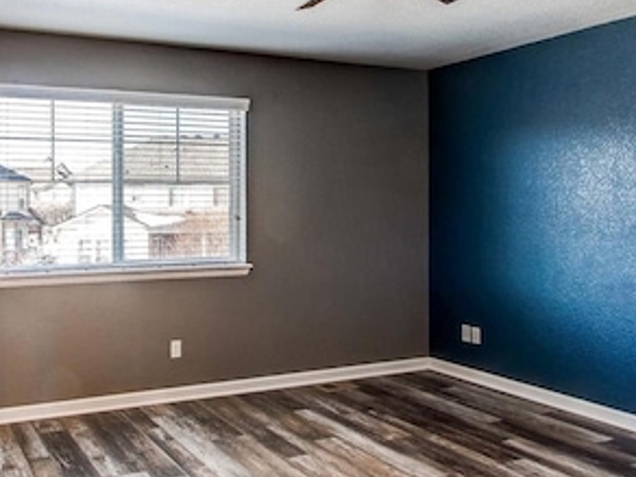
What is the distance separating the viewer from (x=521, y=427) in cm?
448

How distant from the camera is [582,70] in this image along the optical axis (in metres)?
4.74

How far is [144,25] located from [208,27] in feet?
1.30

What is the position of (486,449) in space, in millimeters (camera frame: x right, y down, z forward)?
(899, 1150, 4078)

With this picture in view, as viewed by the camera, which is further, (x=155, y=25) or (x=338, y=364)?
(x=338, y=364)

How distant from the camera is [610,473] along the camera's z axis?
12.5 feet

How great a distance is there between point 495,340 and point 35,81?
12.3ft

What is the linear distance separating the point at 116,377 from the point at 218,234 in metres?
1.23

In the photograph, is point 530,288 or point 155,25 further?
point 530,288

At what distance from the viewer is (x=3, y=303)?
4.13 meters

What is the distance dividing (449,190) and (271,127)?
160cm

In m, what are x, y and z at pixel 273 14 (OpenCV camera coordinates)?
(-0.27, -1.32, 4.00)

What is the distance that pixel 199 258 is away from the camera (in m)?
4.92

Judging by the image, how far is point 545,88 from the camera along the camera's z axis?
4986 mm

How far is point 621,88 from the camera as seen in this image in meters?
4.51

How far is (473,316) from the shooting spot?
5.61 meters

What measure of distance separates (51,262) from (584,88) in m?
3.64

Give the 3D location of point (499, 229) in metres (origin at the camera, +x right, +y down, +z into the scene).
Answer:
(1.31, -0.08, 5.37)

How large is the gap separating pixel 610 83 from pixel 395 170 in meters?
1.77

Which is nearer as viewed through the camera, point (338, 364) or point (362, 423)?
point (362, 423)

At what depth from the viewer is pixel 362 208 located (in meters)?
5.66
